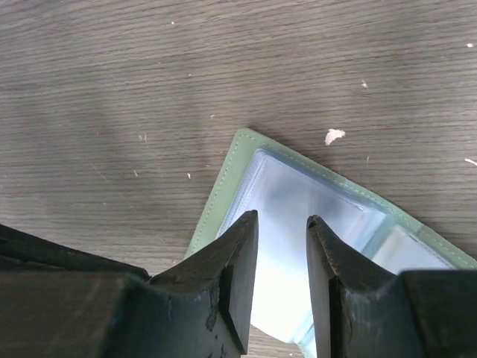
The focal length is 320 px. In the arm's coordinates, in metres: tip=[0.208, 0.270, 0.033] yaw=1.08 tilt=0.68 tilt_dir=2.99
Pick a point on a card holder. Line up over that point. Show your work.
Card holder: at (303, 186)
Where the gripper would land: (289, 211)
Offset right in the picture ~ 0.007 m
Offset up in the picture ~ 0.013 m
Picture right, in the arm's axes = (cos(yaw), sin(yaw)) = (cos(1.08), sin(1.08)) = (0.471, 0.882)
Picture up, in the arm's axes = (-sin(yaw), cos(yaw)) = (-0.882, 0.471)
Move = offset right * picture right + offset up * picture up = 0.007 * (0.471, 0.882) + 0.013 * (-0.882, 0.471) = (-0.008, 0.012) m
Goal = tip + move = (0.208, 0.270) + (-0.008, 0.012) = (0.200, 0.282) m
Distance to move = sqrt((-0.008)**2 + 0.012**2) = 0.014 m
Lined up already (within 0.02 m)? 0.014 < 0.02, so yes
